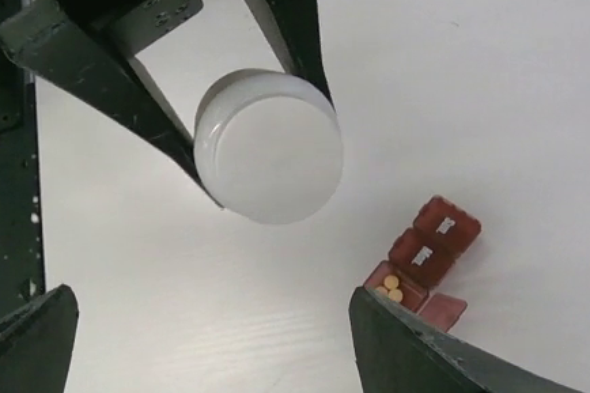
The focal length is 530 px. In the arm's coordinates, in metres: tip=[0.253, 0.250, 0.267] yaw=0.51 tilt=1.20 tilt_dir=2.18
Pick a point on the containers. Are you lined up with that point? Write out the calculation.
Containers: at (427, 253)
Going straight down, the gripper lands at: (302, 364)
Error right in the picture: about 0.090 m
Error up in the picture: about 0.071 m
Picture right, in the arm's axes = (cos(yaw), sin(yaw)) = (cos(0.51), sin(0.51)) = (0.873, 0.488)
Picture up, in the arm's axes = (-sin(yaw), cos(yaw)) = (-0.488, 0.873)
Move = error right * picture right + error up * picture up = 0.090 * (0.873, 0.488) + 0.071 * (-0.488, 0.873) = (0.044, 0.106) m
New position = tip + move = (0.253, 0.250) + (0.044, 0.106) = (0.297, 0.356) m
Distance to move = sqrt(0.044^2 + 0.106^2) = 0.115 m
Lined up (within 0.02 m)? 0.115 >= 0.02, so no
